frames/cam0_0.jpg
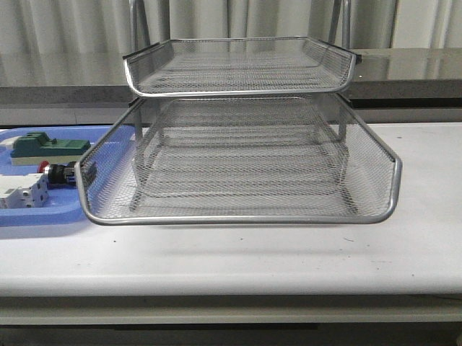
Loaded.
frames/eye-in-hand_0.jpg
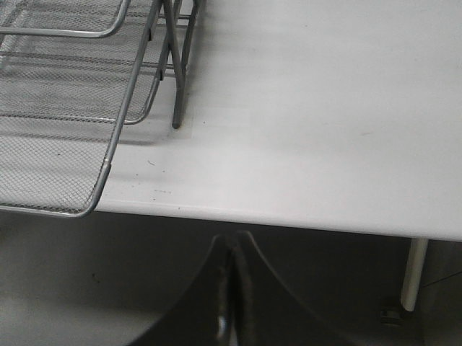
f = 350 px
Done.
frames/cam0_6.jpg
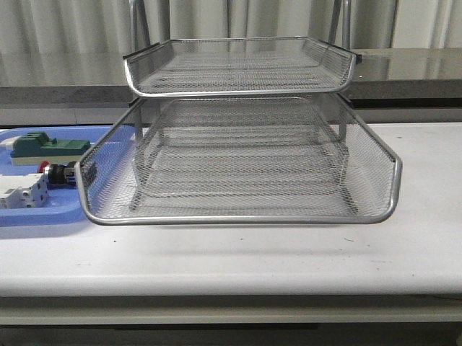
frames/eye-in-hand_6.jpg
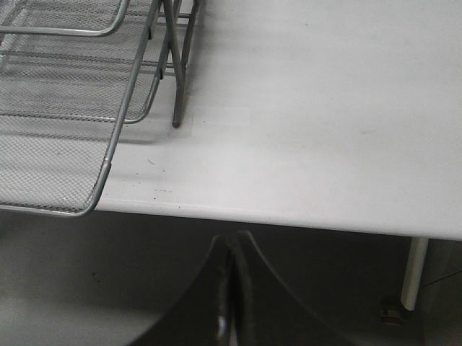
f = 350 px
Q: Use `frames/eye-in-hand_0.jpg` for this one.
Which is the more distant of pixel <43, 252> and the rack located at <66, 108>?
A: pixel <43, 252>
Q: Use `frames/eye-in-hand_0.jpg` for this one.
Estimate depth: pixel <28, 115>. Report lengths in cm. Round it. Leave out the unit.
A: 47
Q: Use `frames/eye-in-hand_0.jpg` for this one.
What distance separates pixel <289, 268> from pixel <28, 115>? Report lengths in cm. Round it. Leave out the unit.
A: 81
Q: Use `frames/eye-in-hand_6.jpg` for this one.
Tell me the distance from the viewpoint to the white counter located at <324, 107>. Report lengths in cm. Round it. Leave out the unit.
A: 46
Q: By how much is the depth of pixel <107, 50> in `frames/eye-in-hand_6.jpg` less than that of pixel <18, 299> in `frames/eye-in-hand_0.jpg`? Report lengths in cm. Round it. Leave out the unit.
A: 57
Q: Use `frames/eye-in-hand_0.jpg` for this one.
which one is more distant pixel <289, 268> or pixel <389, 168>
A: pixel <289, 268>
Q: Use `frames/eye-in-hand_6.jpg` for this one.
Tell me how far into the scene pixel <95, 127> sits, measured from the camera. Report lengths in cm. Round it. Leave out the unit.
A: 46
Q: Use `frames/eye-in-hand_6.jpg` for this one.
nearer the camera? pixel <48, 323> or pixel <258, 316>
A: pixel <258, 316>
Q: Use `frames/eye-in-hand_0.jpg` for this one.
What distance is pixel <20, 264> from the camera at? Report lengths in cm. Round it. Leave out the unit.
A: 112
